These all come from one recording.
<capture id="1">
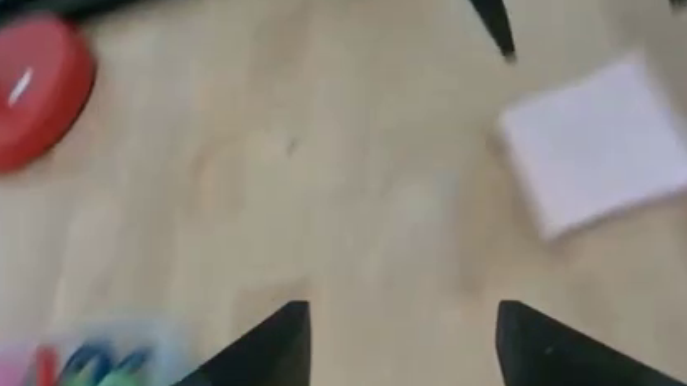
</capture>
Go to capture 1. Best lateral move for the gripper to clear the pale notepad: left.
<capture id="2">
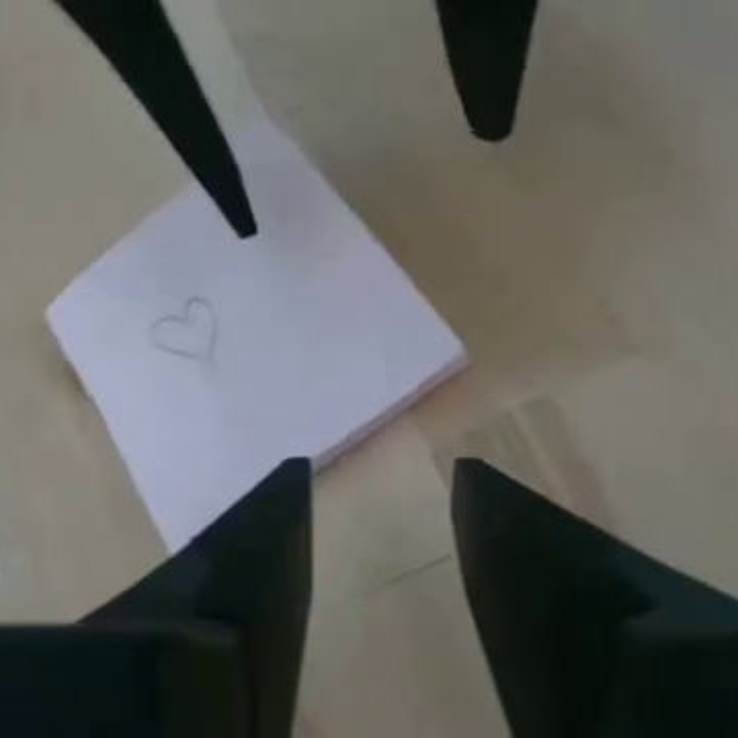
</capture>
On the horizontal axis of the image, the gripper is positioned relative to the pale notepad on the right.
